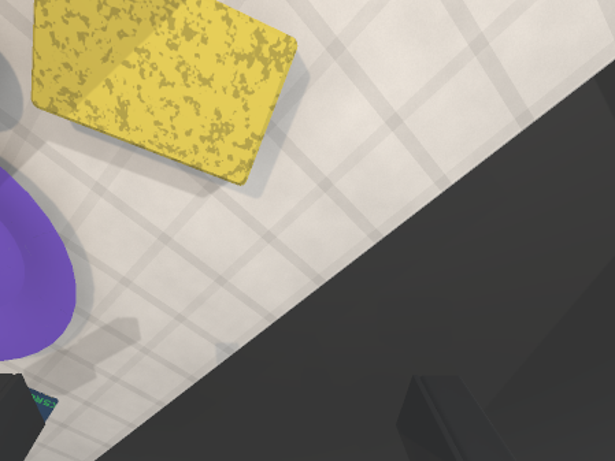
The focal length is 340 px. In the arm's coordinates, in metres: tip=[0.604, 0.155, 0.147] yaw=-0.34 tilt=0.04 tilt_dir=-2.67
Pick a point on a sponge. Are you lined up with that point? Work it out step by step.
Sponge: pixel (151, 58)
Going straight down, the gripper lands at: (247, 207)
Gap right in the image ~ -0.041 m
Gap up in the image ~ 0.079 m
Image right, in the arm's axes = (cos(yaw), sin(yaw)) = (cos(-0.34), sin(-0.34)) = (0.943, -0.333)
Image up, in the arm's axes = (-sin(yaw), cos(yaw)) = (0.333, 0.943)
Move = gap right * image right + gap up * image up = -0.041 * (0.943, -0.333) + 0.079 * (0.333, 0.943) = (-0.012, 0.088) m
New position = tip + move = (0.604, 0.155) + (-0.012, 0.088) = (0.592, 0.243) m
Distance to move = sqrt((-0.012)**2 + 0.088**2) = 0.089 m
Lined up (within 0.02 m)? 0.089 >= 0.02, so no
